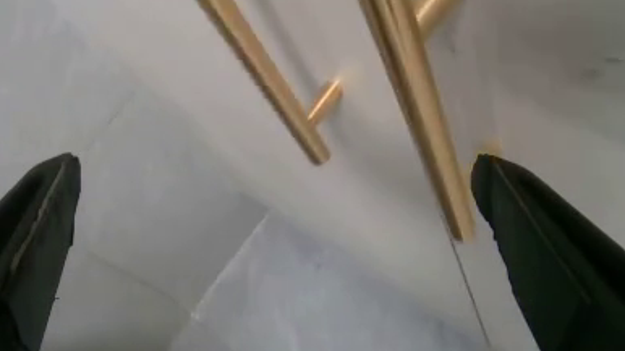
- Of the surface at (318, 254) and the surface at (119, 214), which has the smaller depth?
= surface at (119, 214)
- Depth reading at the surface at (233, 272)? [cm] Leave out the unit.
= 93.1
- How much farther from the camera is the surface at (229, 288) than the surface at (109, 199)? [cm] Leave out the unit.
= 23.8
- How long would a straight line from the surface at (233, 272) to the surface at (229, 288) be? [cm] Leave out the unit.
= 3.0
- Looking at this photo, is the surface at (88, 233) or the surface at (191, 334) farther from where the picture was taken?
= surface at (191, 334)
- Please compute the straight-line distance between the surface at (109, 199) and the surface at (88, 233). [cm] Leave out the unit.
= 5.4
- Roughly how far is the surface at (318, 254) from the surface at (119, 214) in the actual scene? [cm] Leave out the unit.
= 34.3
